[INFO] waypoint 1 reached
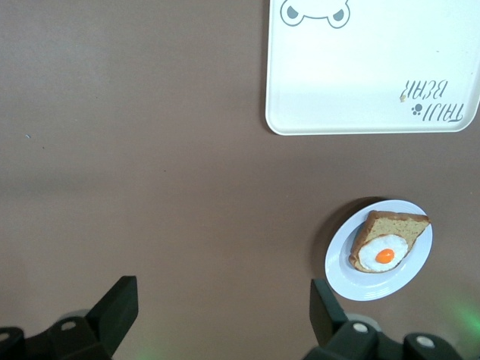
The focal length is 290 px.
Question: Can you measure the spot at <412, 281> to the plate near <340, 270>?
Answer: 204 mm.

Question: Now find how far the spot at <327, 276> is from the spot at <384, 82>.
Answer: 349 mm.

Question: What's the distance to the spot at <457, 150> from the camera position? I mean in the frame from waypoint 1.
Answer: 535 mm.

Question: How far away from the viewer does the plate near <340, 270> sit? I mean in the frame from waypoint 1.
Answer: 554 mm.

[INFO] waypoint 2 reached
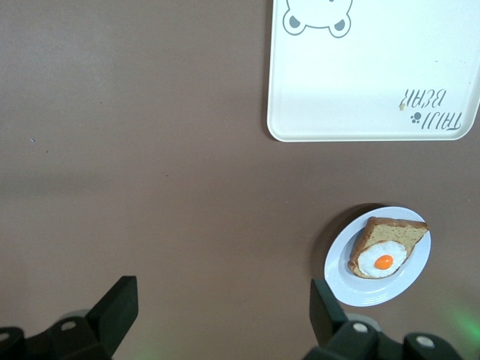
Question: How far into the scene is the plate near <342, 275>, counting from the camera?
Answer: 562 mm.

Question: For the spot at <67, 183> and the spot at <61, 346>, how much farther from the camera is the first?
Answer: 342 mm.

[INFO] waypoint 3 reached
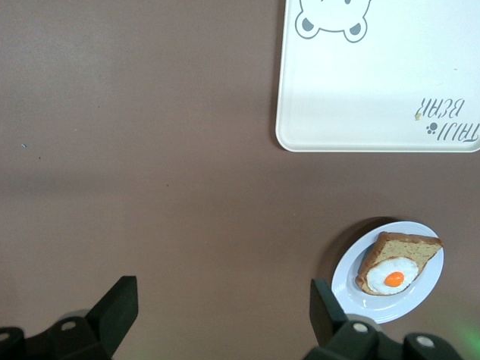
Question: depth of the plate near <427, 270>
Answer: 536 mm.

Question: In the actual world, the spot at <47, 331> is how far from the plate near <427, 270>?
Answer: 610 mm.

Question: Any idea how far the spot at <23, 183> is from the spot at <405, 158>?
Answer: 576 mm.

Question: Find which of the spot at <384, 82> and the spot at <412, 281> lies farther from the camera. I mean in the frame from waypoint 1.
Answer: The spot at <412, 281>.

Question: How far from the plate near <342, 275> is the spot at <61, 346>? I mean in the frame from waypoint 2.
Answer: 549 mm.

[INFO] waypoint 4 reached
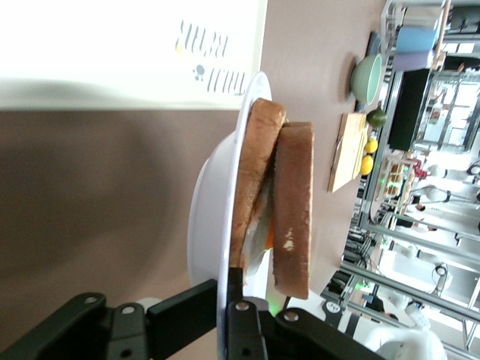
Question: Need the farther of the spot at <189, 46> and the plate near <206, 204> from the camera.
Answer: The spot at <189, 46>.

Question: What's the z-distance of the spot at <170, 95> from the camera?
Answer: 294 mm.

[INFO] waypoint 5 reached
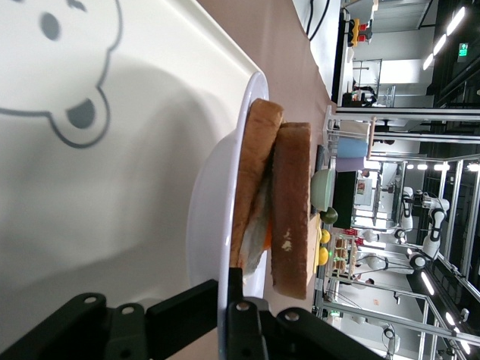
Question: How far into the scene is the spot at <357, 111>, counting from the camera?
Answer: 1209 mm.

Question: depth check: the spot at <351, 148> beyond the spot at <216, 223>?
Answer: Yes.

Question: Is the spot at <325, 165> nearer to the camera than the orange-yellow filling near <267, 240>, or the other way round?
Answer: The orange-yellow filling near <267, 240>.

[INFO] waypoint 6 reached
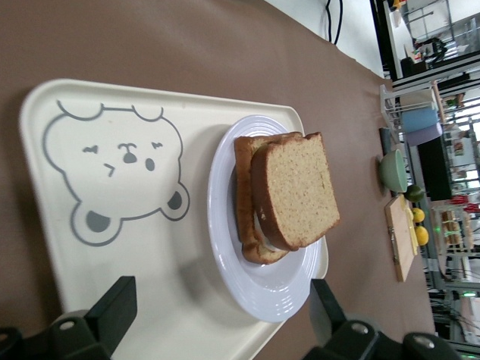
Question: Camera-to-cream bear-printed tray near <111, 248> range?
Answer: 208 mm.

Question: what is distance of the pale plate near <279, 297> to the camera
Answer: 316 mm.

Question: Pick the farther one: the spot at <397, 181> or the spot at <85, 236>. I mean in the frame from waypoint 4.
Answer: The spot at <397, 181>.

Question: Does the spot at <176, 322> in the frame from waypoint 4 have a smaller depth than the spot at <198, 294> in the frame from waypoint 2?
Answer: Yes.

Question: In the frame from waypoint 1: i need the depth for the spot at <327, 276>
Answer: 537 mm.

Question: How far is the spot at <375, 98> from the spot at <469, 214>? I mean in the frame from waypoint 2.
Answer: 345 mm.

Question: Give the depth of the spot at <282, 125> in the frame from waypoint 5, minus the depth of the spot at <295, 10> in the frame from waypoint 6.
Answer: -393 mm.

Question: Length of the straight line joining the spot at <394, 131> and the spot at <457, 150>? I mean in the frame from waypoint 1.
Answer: 145 mm.

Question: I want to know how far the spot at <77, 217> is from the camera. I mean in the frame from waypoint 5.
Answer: 151 mm.

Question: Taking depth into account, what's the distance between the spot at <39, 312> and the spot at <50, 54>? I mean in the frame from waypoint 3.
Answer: 388 mm.

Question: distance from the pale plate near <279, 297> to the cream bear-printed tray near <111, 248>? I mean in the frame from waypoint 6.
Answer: 190 mm.

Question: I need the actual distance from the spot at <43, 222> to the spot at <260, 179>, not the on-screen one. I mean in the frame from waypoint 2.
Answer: 346 mm.

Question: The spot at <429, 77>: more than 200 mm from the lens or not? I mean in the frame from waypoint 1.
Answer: Yes.

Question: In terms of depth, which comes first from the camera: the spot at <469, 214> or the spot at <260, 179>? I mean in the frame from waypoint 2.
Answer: The spot at <260, 179>.

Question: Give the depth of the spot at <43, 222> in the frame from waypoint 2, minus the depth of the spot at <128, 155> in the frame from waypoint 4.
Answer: 177 mm.

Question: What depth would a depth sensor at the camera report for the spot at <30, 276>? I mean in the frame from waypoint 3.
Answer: 441 mm.

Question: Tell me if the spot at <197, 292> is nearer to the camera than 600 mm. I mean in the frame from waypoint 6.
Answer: Yes.

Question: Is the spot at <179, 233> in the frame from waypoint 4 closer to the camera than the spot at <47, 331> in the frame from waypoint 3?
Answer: No.

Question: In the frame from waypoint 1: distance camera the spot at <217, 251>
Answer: 519 mm.

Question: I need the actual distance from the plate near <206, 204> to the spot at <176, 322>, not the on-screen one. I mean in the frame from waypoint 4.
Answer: 74 mm.

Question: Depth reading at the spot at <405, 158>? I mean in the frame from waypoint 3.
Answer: 484 mm.

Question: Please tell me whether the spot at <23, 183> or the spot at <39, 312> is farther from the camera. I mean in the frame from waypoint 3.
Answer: The spot at <39, 312>.

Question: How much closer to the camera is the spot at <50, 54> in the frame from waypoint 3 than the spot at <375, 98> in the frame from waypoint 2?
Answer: 120 mm.

